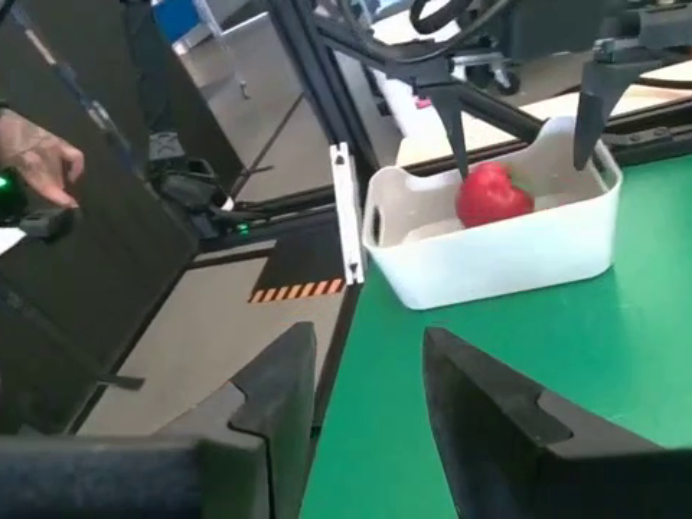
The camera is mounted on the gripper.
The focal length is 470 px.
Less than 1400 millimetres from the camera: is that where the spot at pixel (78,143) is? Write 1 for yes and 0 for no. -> 0
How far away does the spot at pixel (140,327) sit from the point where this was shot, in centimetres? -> Around 221.8 centimetres.
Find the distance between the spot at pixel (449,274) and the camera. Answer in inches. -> The spot at pixel (449,274) sits about 14.8 inches away.
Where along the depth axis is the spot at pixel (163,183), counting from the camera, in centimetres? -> Roughly 58.7 centimetres from the viewpoint.
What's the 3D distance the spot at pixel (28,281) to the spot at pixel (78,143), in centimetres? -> 66.8 centimetres
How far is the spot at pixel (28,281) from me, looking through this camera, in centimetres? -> The spot at pixel (28,281) sits about 180.6 centimetres away.
